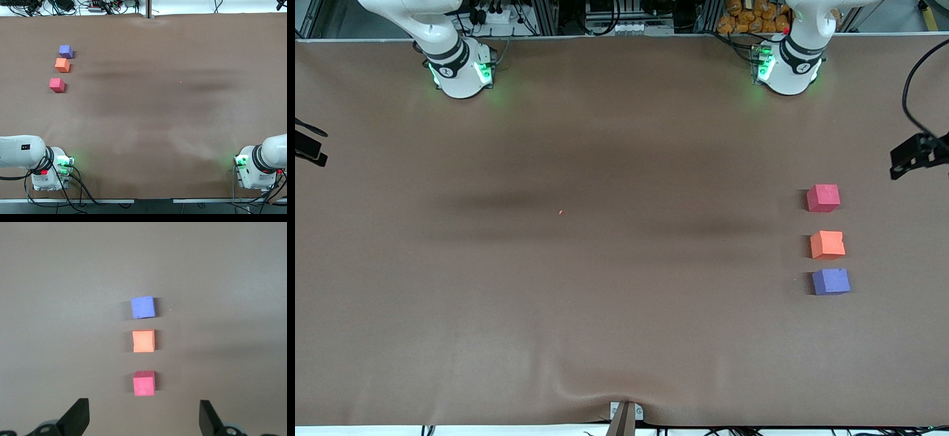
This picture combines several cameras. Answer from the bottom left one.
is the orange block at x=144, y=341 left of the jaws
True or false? True.
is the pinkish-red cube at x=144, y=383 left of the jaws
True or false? True.
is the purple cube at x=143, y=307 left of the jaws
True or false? True.
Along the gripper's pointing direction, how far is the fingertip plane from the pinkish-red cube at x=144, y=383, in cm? 39.8 cm.
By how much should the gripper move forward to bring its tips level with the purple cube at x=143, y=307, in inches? 15.0 in.
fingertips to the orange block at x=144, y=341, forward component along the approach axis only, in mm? 389 mm.
